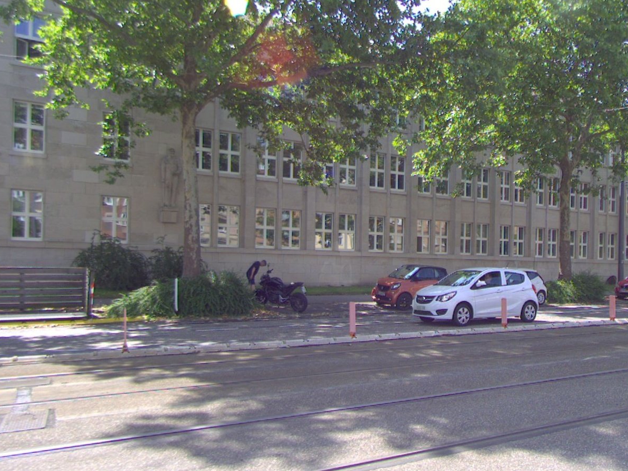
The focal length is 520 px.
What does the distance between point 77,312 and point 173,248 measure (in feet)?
36.3

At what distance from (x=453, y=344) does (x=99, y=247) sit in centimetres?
1615

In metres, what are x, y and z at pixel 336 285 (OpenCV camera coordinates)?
(1.03, 2.19, 23.51)

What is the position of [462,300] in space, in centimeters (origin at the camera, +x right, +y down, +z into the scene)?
(376, 159, 1278)

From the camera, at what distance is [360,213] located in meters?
29.1

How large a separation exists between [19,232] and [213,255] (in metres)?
10.2

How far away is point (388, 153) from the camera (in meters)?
30.3

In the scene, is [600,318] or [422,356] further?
[600,318]

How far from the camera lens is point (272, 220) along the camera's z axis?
89.7 feet

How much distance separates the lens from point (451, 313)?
1265cm

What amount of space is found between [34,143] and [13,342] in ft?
58.1

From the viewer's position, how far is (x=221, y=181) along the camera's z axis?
26.3 metres

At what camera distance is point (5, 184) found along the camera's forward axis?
2240 cm

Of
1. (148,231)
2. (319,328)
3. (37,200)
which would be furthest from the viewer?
(148,231)

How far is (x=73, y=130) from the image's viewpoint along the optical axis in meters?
23.5

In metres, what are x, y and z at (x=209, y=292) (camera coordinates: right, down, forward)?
(-2.99, 1.61, 15.39)

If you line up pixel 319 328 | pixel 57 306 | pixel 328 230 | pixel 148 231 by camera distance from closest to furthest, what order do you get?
pixel 319 328, pixel 57 306, pixel 148 231, pixel 328 230

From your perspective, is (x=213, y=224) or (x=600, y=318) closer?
(x=600, y=318)

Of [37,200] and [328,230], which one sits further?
[328,230]

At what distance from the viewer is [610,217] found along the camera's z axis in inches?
1511

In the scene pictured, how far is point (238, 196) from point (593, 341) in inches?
774

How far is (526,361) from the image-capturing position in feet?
25.0

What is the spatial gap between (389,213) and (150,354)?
76.4 ft
